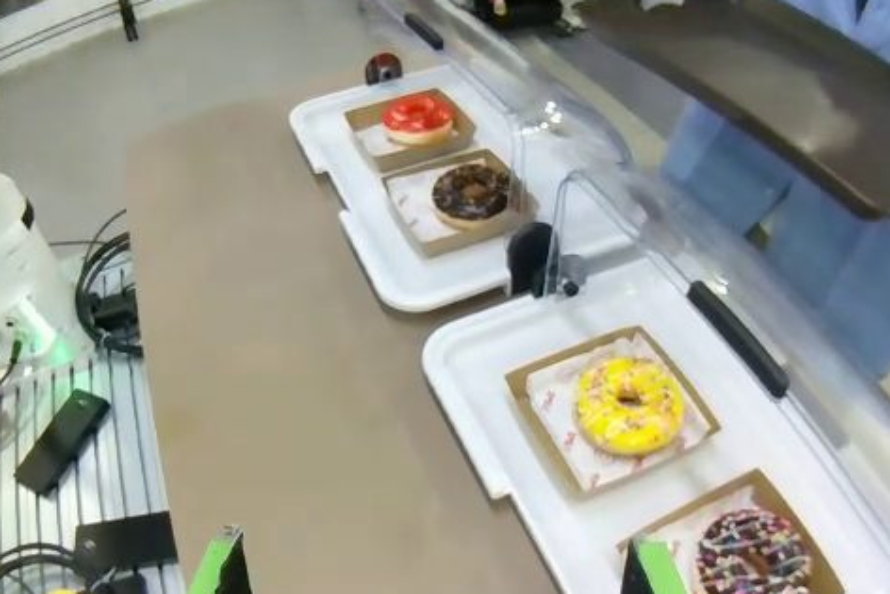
If the photo is cropped starting at the upper edge, would the chocolate donut seen at (751, 559) be removed before the red donut seen at (417, 117)?
no
Which way, rightward or leftward in the camera's view, must the red donut seen at (417, 117) be slid to knock into the chocolate donut seen at (751, 559)?
rightward
In a mirrored, selfie-style preview of this shot, which way from the red donut seen at (417, 117) is the yellow donut seen at (630, 404): right or left?
left
Which way should the camera pan to push the chocolate donut seen at (751, 559) out of the frame as quickly as possible: right or left?
left
